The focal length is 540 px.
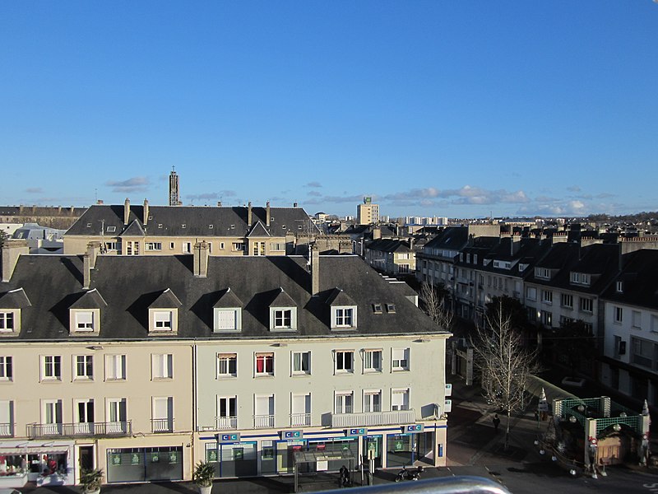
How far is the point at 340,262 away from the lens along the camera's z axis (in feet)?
103

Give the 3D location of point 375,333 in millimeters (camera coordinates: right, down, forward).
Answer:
(2405, 4491, 28109)

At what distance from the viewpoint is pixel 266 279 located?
3019 centimetres

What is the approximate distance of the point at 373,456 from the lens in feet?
90.9

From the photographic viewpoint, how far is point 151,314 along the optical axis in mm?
27094

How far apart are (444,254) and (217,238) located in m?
32.0

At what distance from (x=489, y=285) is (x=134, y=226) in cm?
4618

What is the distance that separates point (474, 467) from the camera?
27.8 m

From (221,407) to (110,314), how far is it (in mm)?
7360

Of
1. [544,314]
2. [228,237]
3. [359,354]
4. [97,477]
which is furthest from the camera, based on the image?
[228,237]

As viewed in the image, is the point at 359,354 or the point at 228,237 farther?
the point at 228,237

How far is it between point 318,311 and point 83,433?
12.7m

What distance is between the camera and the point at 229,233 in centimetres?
7556

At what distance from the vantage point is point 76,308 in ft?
87.2

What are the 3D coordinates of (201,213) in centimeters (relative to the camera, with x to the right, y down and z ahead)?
(-1806, -470, 7669)

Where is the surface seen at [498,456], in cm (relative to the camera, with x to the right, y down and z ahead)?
(909, 1125, 2920)

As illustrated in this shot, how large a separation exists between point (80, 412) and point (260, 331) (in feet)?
31.0

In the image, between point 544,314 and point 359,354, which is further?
point 544,314

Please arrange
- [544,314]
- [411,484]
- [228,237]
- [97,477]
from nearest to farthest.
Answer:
[411,484], [97,477], [544,314], [228,237]

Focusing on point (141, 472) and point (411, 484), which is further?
point (141, 472)

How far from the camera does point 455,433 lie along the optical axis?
32312mm

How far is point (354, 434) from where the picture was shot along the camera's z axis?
89.8ft

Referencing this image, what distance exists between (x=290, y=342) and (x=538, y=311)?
33.8 m
